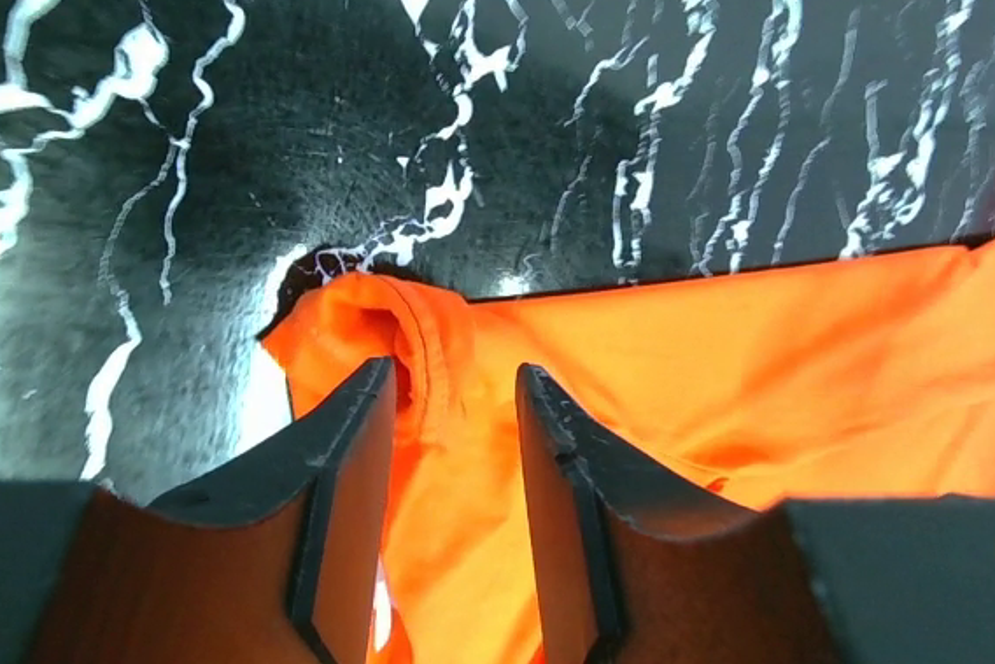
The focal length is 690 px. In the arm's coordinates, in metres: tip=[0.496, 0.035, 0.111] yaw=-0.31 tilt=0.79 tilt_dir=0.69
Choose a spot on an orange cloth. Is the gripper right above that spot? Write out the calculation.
Orange cloth: at (864, 377)
Where the gripper would land: (343, 303)
Offset right in the picture ≈ 0.316 m
Offset up in the picture ≈ -0.082 m
Picture right, in the arm's axes = (cos(yaw), sin(yaw)) = (cos(-0.31), sin(-0.31)) = (0.952, -0.305)
Picture up, in the arm's axes = (-sin(yaw), cos(yaw)) = (0.305, 0.952)
Move = offset right × picture right + offset up × picture up = 0.316 × (0.952, -0.305) + (-0.082) × (0.305, 0.952) = (0.276, -0.174) m
Goal = tip + move = (0.496, 0.035) + (0.276, -0.174) = (0.772, -0.139) m
Distance to move = √(0.276² + (-0.174)²) = 0.326 m
Lined up (within 0.02 m)? 0.326 ≥ 0.02, so no
